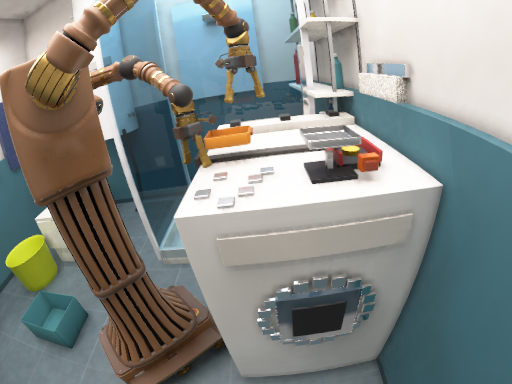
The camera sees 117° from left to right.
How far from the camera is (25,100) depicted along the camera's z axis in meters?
0.373

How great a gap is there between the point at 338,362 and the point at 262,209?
2.708 feet

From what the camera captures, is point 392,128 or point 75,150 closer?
point 75,150

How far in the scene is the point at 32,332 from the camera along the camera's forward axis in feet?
3.169

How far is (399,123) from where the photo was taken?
2.047ft

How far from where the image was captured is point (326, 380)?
2.689ft

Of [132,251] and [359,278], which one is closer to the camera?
[359,278]

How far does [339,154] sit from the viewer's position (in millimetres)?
558

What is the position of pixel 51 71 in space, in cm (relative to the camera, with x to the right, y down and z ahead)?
(-37.9, -22.3, 31.8)

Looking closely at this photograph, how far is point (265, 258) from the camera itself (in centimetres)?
53.6

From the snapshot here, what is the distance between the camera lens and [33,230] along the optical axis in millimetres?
1906

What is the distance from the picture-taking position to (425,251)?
0.548m

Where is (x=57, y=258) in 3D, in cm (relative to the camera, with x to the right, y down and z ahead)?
(-183.6, 61.5, 175.6)

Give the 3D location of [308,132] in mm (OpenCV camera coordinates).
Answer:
(130, -147, 601)

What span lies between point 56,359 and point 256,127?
1.687m

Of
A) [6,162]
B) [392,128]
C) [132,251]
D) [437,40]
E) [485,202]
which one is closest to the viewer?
[485,202]

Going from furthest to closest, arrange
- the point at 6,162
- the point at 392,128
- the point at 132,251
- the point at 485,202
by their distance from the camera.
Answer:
the point at 6,162 → the point at 132,251 → the point at 392,128 → the point at 485,202

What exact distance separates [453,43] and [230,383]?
1.373 m

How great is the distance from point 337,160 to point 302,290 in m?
0.328

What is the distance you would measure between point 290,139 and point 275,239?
1.534 feet

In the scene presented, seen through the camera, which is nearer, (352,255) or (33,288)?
(352,255)

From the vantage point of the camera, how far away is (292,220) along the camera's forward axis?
497 mm

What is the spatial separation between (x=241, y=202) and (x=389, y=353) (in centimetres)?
83.7
